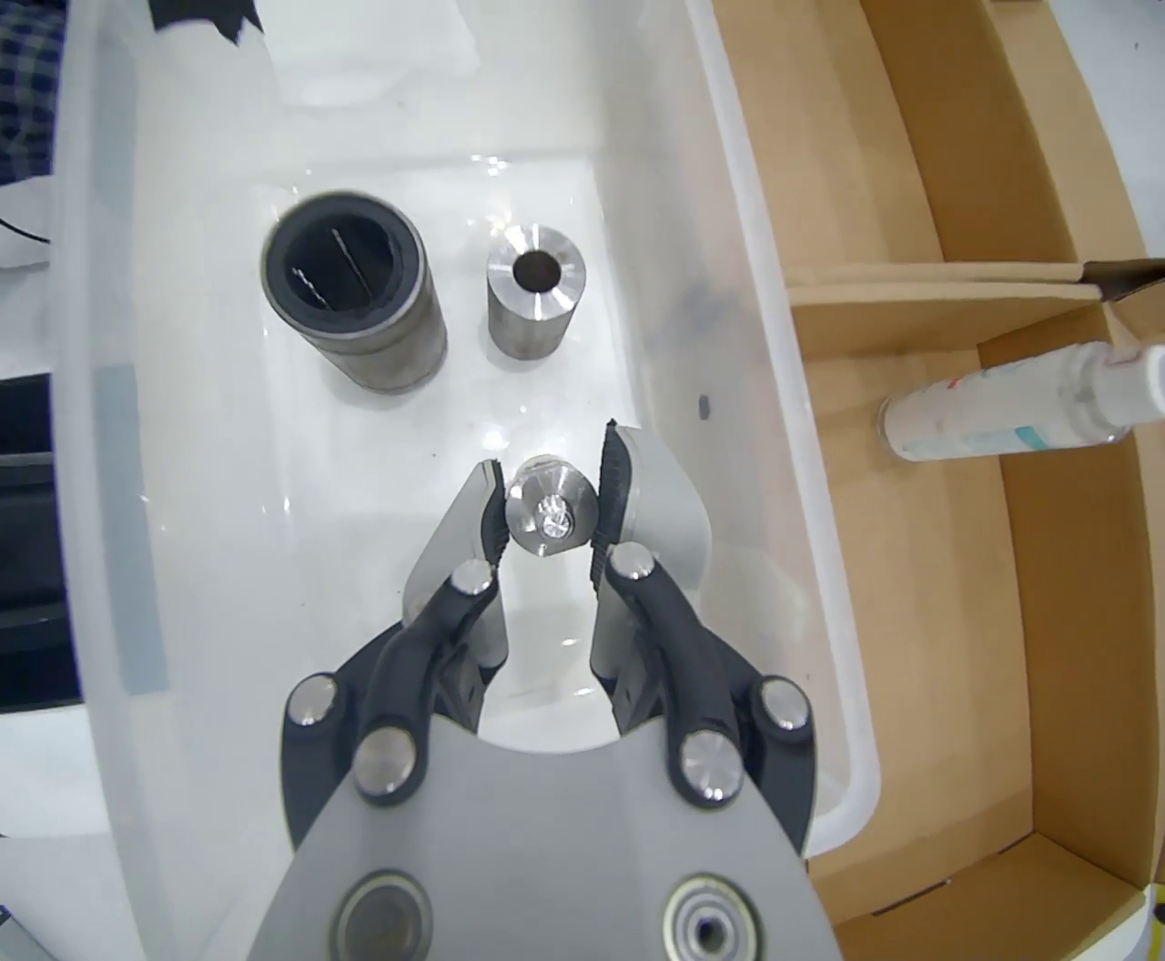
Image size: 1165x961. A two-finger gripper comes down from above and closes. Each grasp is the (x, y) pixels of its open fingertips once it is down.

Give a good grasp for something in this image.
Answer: [[274, 349], [454, 263]]

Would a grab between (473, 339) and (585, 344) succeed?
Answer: Yes

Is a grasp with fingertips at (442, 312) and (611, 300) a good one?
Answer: No

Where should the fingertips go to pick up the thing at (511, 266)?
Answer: [[466, 303], [589, 308]]

